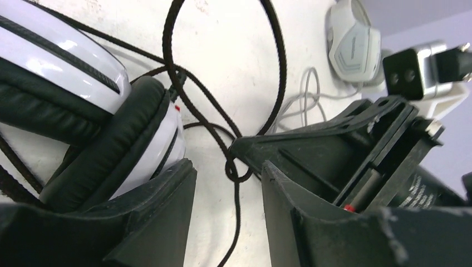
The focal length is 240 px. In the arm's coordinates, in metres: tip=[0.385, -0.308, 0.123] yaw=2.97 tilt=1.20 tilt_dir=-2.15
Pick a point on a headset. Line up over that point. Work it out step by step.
Headset: pixel (73, 101)
Spot straight below the gripper: (148, 165)
Offset right in the image ≈ -0.081 m
Offset up in the image ≈ 0.026 m
Image right, in the arm's axes = (cos(yaw), sin(yaw)) = (cos(2.97), sin(2.97)) = (-0.985, 0.171)
Image up, in the arm's axes = (-sin(yaw), cos(yaw)) = (-0.171, -0.985)
Move = offset right × image right + offset up × image up = -0.081 × (-0.985, 0.171) + 0.026 × (-0.171, -0.985) = (0.075, -0.039) m
Goal = tip + move = (0.385, -0.308) + (0.075, -0.039) = (0.460, -0.347) m
Length of the move = √(0.075² + (-0.039)²) = 0.085 m
Lined up to begin with (within 0.02 m)? 0.085 ≥ 0.02, so no
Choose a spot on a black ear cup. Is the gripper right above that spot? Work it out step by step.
Black ear cup: pixel (85, 181)
Spot straight below the gripper: (148, 165)
Offset right in the image ≈ -0.071 m
Offset up in the image ≈ -0.010 m
Image right, in the arm's axes = (cos(yaw), sin(yaw)) = (cos(2.97), sin(2.97)) = (-0.985, 0.171)
Image up, in the arm's axes = (-sin(yaw), cos(yaw)) = (-0.171, -0.985)
Move = offset right × image right + offset up × image up = -0.071 × (-0.985, 0.171) + (-0.010) × (-0.171, -0.985) = (0.072, -0.002) m
Goal = tip + move = (0.385, -0.308) + (0.072, -0.002) = (0.457, -0.310) m
Length of the move = √(0.072² + (-0.002)²) = 0.072 m
Lined up (within 0.02 m)? 0.072 ≥ 0.02, so no
